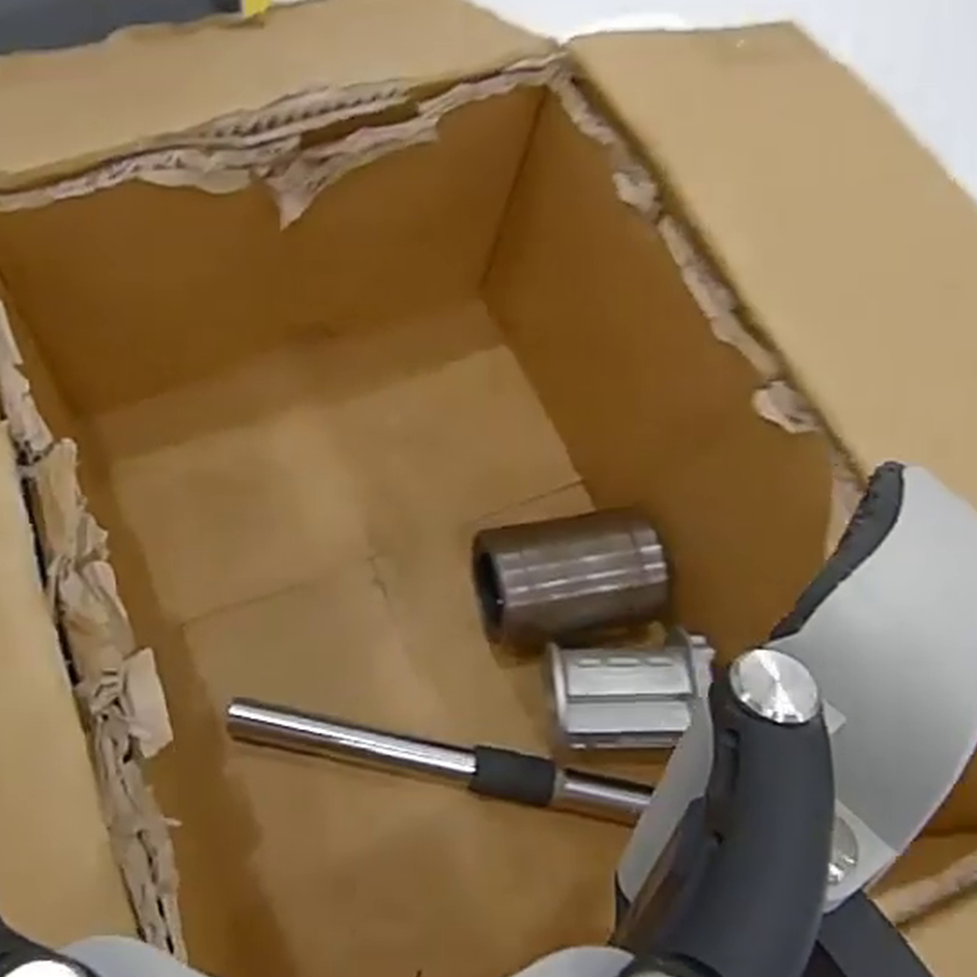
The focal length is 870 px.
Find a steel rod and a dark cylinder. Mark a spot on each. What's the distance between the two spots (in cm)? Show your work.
Steel rod: at (394, 748), depth ≈ 35.1 cm
Dark cylinder: at (571, 578), depth ≈ 34.9 cm
Gap across the image ≈ 9.8 cm
Depth gap = 35.1 - 34.9 = 0.2 cm
Distance = √(gap across the image² + depth gap²) = √(9.8² + 0.2²) = 9.8 cm
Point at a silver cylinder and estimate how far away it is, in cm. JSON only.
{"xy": [625, 687], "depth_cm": 33.5}
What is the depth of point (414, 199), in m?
0.365
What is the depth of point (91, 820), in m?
0.207
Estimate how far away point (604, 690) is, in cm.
33.5
